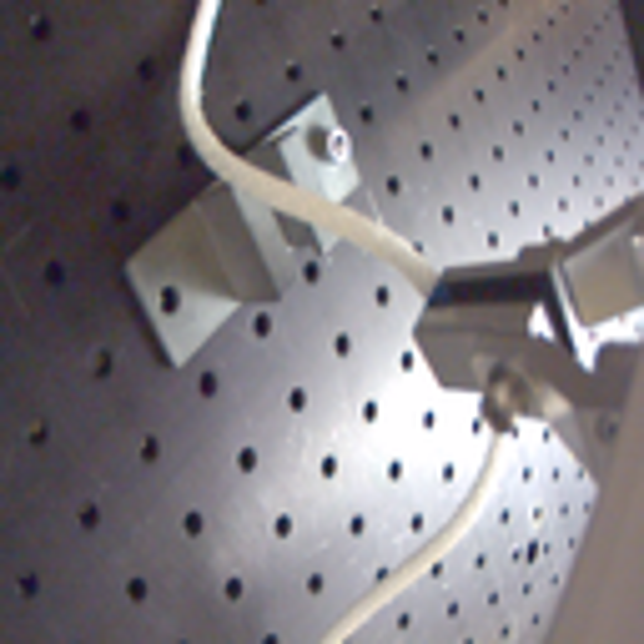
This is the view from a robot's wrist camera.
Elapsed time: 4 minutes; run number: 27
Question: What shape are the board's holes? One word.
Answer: Round

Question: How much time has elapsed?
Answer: 4 minutes

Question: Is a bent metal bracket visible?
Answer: Yes, a bent metal bracket is visible.

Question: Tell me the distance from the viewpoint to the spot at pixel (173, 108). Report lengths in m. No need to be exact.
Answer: around 0.16 m

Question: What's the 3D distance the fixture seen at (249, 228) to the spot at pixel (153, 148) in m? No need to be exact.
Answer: around 0.04 m

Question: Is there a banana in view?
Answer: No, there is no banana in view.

